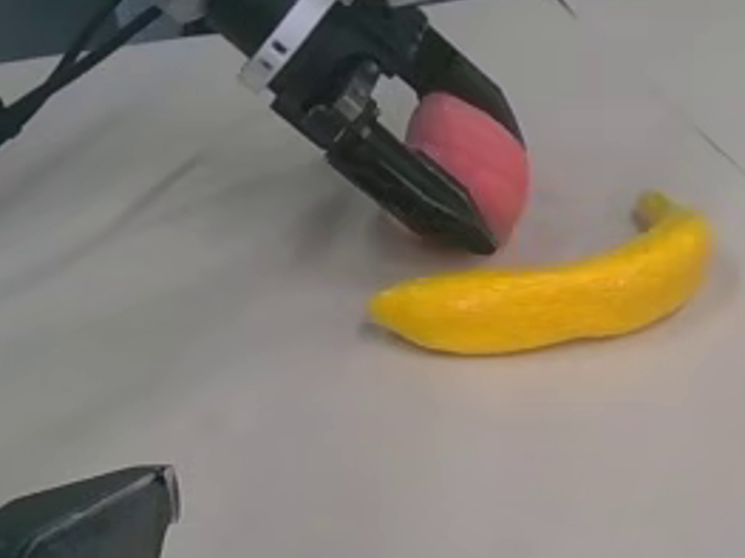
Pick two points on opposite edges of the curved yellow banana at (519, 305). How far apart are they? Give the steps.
Actual size ~ 12.5 cm
Opposite edges: (416, 343), (712, 236)
Apparent size = sqrt((712 - 416)**2 + (343 - 236)**2) = 315 px
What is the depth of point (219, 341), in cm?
41.1
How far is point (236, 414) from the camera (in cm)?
38.3
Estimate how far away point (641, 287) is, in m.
0.417
